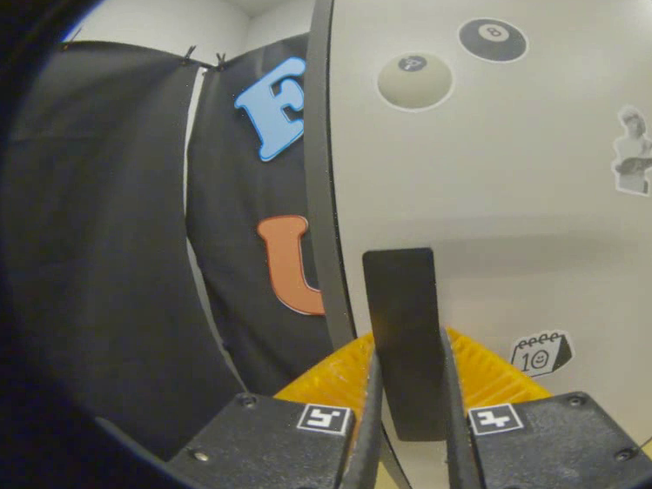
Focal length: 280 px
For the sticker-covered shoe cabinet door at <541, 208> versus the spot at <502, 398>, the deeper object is the sticker-covered shoe cabinet door at <541, 208>.
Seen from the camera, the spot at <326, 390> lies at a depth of nine centimetres.
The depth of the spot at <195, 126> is eighty-six centimetres.
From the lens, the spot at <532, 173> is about eleven centimetres away.
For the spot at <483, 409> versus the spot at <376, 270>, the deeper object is the spot at <376, 270>.
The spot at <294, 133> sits seventy-five centimetres from the camera.
